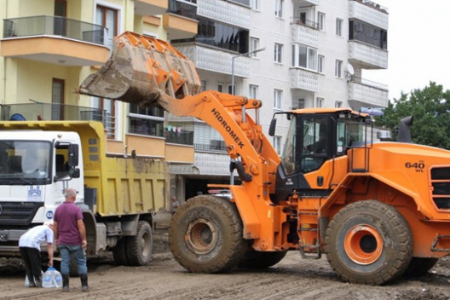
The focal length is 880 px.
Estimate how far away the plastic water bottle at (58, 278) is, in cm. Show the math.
Endpoints: (57, 270), (58, 287)
True size ≈ 29.9 cm
Apparent size = √((58 - 57)² + (287 - 270)²) = 17 px
Depth = focal length × true size / apparent size = 880 × 29.9 / 17 = 1547.8 cm
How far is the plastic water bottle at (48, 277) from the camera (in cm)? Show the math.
Endpoints: (48, 267), (48, 287)
True size ≈ 36.2 cm
Apparent size = 287 - 267 = 20 px
Depth = focal length × true size / apparent size = 880 × 36.2 / 20 = 1592.8 cm
